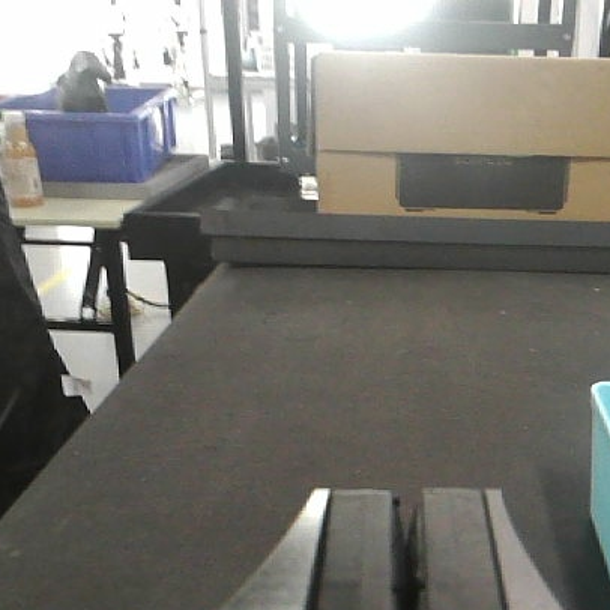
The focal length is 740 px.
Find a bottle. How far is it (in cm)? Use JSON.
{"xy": [20, 164], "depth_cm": 139.1}
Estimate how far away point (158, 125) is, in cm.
162.6
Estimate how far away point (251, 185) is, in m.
1.657
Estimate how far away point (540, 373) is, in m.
0.722
